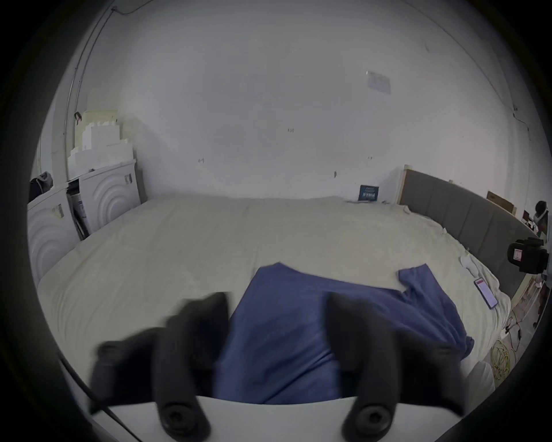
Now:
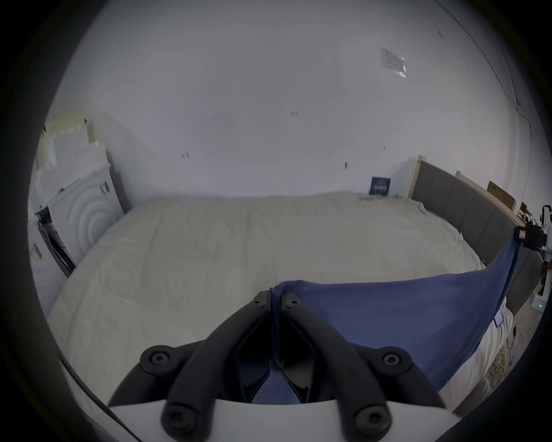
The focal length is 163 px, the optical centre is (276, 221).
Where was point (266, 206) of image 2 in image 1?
[263, 202]
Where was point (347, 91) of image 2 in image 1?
[335, 110]
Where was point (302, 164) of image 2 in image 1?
[297, 171]
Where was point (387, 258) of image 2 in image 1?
[360, 239]
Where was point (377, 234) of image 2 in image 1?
[355, 224]
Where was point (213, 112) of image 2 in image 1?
[226, 126]
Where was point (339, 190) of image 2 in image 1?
[329, 196]
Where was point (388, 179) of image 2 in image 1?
[376, 188]
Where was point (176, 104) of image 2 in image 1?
[197, 117]
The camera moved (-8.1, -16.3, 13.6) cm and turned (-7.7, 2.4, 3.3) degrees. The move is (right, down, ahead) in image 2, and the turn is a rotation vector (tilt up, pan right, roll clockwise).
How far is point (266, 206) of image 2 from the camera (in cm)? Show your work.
Match in image 1: (263, 202)
Lens distortion: small
Corrected for the turn = (263, 202) rotated by (7.7, -2.4, -3.3) degrees = (254, 180)
Disparity in y = 180 − 206 = -26 px
Pixels from centre = 180 − 221 = -41 px
Depth = (focal length × move down − pixels from centre × move ahead) / disparity = (163 × (-16.3) − (-41) × 13.6) / (-26) = (-2656.9 − (-557.6)) / (-26) = -2099.3 / (-26) = 80.7 cm
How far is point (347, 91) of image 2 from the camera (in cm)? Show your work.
Match in image 1: (335, 110)
Lens distortion: too large to triangulate
Depth by eye ≈ 67.1 cm
